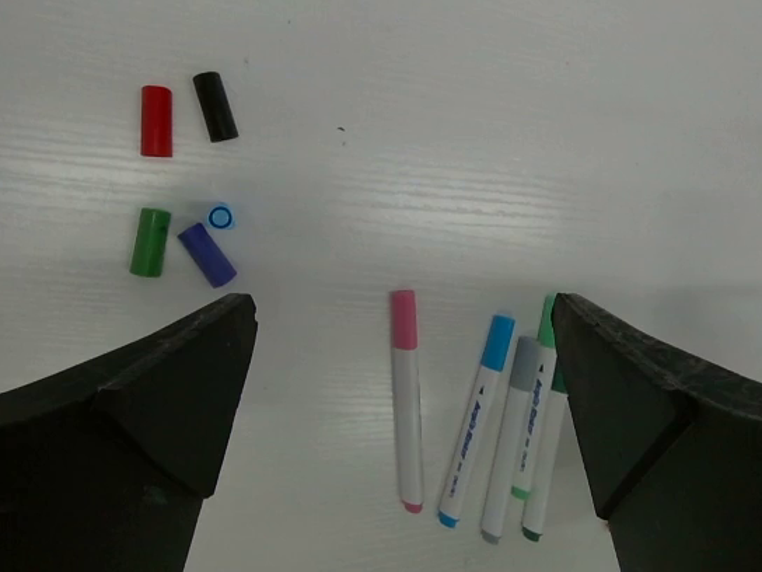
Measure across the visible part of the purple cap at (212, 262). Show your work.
Actual size ≈ 3.0 cm
Edge pixels: (188, 227), (226, 282)
Apparent size = sqrt((226 - 188)^2 + (282 - 227)^2) = 67 px
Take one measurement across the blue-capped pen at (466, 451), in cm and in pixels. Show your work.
Actual size ≈ 12.4 cm
Edge pixels: (445, 526), (507, 315)
Apparent size = sqrt((507 - 445)^2 + (526 - 315)^2) = 220 px
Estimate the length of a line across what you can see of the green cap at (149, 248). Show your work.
Actual size ≈ 3.0 cm
Edge pixels: (144, 277), (156, 209)
Apparent size = sqrt((156 - 144)^2 + (277 - 209)^2) = 69 px
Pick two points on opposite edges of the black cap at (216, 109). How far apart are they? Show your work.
Actual size ≈ 3.0 cm
Edge pixels: (204, 71), (225, 139)
Apparent size = sqrt((225 - 204)^2 + (139 - 71)^2) = 71 px
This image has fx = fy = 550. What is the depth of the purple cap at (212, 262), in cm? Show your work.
Distance from the camera = focal length * actual size / apparent size = 550 * 3.0 / 67 = 24.6 cm
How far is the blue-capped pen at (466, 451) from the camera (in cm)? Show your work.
Distance from the camera = focal length * actual size / apparent size = 550 * 12.4 / 220 = 31.0 cm
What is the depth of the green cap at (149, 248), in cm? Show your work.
Distance from the camera = focal length * actual size / apparent size = 550 * 3.0 / 69 = 23.9 cm
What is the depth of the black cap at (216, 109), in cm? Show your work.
Distance from the camera = focal length * actual size / apparent size = 550 * 3.0 / 71 = 23.2 cm
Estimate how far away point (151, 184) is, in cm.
24.5
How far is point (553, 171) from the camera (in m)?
0.324
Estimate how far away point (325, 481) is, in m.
0.284
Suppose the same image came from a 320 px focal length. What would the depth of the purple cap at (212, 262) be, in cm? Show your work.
Distance from the camera = focal length * actual size / apparent size = 320 * 3.0 / 67 = 14.3 cm
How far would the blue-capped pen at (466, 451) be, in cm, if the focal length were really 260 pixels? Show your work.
Distance from the camera = focal length * actual size / apparent size = 260 * 12.4 / 220 = 14.7 cm
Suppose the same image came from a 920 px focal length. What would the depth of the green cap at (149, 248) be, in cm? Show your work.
Distance from the camera = focal length * actual size / apparent size = 920 * 3.0 / 69 = 40.0 cm
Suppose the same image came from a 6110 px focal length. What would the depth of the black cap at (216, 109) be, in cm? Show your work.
Distance from the camera = focal length * actual size / apparent size = 6110 * 3.0 / 71 = 258.2 cm
